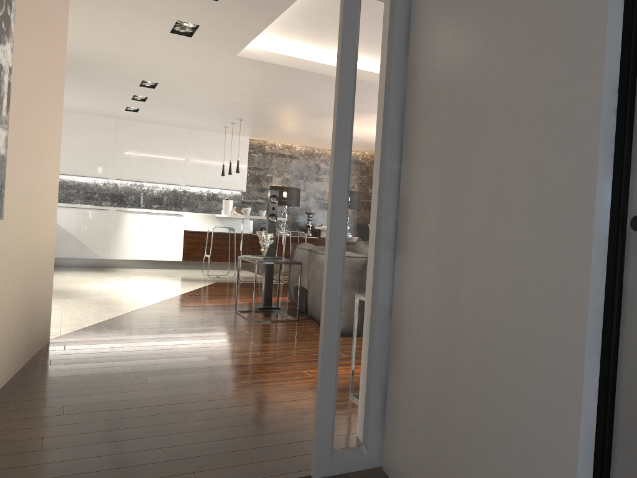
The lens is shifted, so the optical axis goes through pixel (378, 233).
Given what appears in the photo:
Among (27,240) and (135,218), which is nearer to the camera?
(27,240)

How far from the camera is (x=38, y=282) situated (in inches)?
134

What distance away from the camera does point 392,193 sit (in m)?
2.11

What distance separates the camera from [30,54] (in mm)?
2935

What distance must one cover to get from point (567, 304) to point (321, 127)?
805 centimetres

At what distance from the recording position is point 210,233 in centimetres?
971

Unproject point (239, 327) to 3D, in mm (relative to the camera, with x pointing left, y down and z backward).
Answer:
(1204, 810, -4740)

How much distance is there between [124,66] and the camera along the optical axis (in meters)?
5.91

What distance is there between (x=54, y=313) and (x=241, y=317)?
5.22 ft

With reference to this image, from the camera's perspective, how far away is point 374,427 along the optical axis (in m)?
2.11

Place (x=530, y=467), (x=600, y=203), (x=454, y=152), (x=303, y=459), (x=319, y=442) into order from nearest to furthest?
(x=600, y=203) < (x=530, y=467) < (x=454, y=152) < (x=319, y=442) < (x=303, y=459)

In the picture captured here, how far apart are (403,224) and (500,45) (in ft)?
2.59

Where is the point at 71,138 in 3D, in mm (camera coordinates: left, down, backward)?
(4989, -1546, -8901)

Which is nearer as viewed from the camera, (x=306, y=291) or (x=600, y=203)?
(x=600, y=203)

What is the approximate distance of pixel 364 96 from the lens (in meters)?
2.05

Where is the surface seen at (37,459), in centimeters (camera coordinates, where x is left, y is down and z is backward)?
(125, 83, -201)

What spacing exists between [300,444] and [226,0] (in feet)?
10.3

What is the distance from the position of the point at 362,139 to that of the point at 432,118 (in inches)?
12.5

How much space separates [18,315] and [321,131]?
6655 mm

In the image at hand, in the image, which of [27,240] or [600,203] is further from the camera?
[27,240]

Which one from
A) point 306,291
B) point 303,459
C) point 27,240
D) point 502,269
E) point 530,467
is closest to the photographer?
point 530,467

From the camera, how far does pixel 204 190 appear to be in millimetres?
10288

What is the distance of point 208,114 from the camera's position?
330 inches
